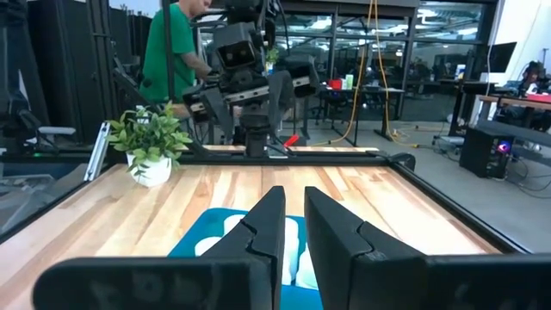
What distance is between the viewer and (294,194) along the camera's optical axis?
0.581 m

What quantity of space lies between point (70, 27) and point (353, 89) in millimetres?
3360

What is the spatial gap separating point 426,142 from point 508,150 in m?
1.104

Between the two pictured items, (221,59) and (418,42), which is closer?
(221,59)

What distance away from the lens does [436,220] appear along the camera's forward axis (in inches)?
19.52

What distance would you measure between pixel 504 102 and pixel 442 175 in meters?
0.912

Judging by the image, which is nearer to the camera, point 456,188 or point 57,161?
point 57,161

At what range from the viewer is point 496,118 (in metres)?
3.149

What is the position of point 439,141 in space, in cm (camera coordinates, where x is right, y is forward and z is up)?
(218.8, 366.6, 16.3)

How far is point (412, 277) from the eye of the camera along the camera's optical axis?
0.041 m

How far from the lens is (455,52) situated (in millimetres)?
4221

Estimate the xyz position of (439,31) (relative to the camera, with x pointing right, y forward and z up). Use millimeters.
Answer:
(2480, 4142, 1829)

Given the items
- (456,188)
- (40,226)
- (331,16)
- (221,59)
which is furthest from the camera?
(331,16)

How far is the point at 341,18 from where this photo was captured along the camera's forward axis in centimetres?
400.0

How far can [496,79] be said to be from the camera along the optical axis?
326.1cm

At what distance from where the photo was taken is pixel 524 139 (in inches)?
100.96

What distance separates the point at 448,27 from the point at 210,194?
16.057 ft
